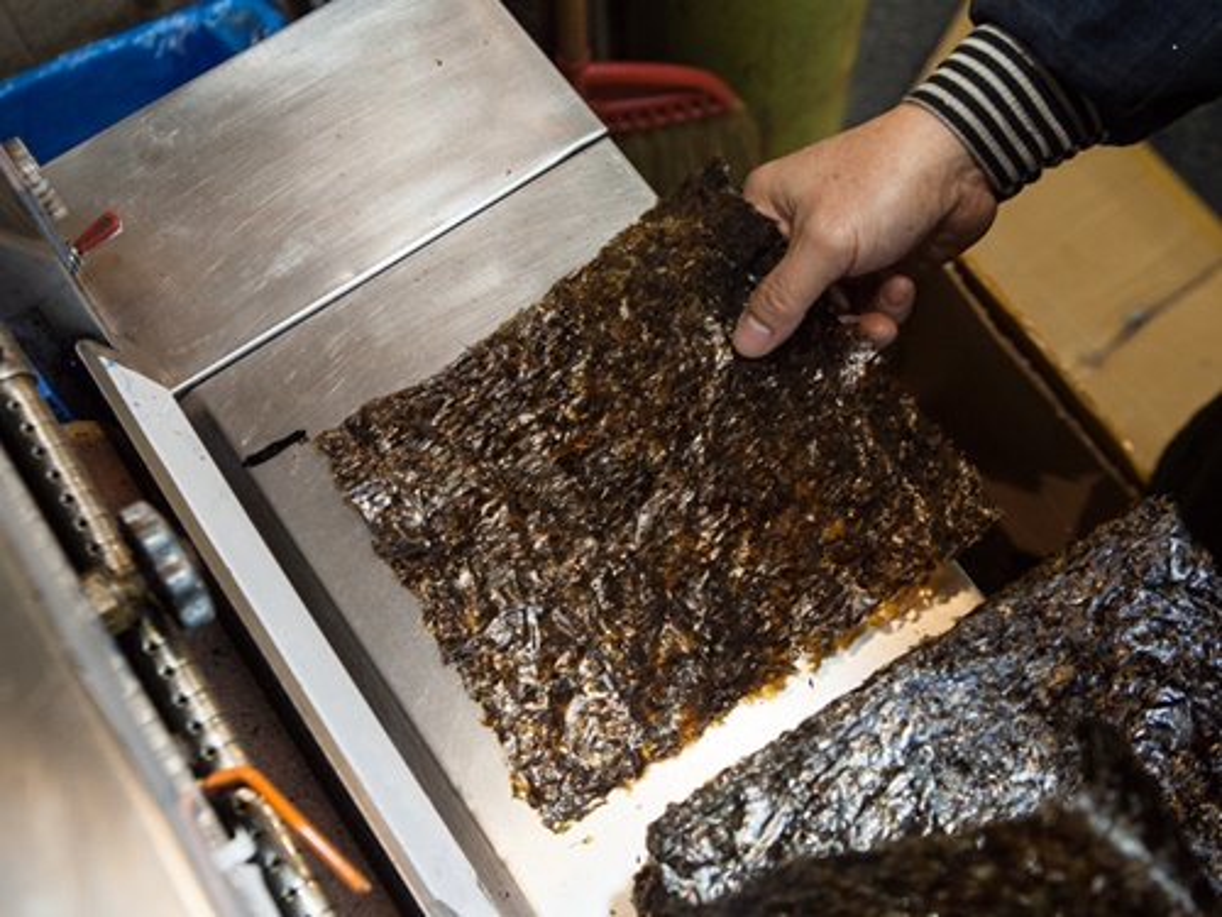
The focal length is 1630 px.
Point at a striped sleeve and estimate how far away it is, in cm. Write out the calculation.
Location: (1008, 108)
Edge pixels: (942, 62), (1076, 152)
Span in the image = sqrt((1076 - 942)^2 + (152 - 62)^2) = 161 px
Physical span ≈ 7.0 cm
Distance from the camera = focal length * physical span / span in the image = 1630 * 7.0 / 161 = 70.9 cm
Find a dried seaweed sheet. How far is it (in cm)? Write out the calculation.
Location: (646, 502)
Edge pixels: (426, 624), (881, 370)
Span in the image = sqrt((881 - 426)^2 + (624 - 370)^2) = 521 px
Physical span ≈ 20.7 cm
Distance from the camera = focal length * physical span / span in the image = 1630 * 20.7 / 521 = 64.8 cm
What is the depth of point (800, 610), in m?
0.641
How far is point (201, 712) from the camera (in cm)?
50.6
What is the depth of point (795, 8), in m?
0.957
